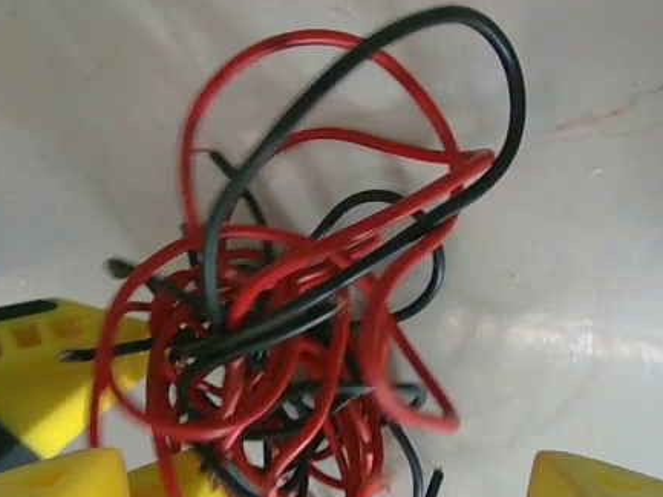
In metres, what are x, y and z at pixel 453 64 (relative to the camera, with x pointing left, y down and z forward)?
(-0.028, -0.043, 0.141)

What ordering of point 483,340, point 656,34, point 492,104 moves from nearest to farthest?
point 656,34 → point 492,104 → point 483,340

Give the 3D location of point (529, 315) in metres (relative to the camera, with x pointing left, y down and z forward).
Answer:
(-0.049, 0.017, 0.150)

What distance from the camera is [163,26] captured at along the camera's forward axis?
189mm

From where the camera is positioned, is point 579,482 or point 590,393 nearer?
point 579,482

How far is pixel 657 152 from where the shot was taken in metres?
0.123

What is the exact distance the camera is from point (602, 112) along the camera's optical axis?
127 millimetres

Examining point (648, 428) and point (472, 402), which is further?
point (472, 402)

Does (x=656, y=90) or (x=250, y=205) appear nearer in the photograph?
(x=656, y=90)

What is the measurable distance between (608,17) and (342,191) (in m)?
0.078

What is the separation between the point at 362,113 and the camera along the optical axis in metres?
0.159

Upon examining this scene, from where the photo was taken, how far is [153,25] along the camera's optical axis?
0.626 feet

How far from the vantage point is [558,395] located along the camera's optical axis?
6.01 inches

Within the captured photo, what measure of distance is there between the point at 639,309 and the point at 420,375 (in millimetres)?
62

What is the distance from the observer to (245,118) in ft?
0.596

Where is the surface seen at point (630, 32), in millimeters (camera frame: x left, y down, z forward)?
(-59, -42, 120)

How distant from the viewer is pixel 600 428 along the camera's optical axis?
14.9 centimetres

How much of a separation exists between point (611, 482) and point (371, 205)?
0.101 metres

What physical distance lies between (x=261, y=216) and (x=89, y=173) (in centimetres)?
9.0

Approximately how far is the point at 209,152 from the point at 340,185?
0.050 metres

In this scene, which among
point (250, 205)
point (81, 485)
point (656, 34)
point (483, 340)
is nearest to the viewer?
point (81, 485)

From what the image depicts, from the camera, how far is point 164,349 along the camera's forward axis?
6.45 inches
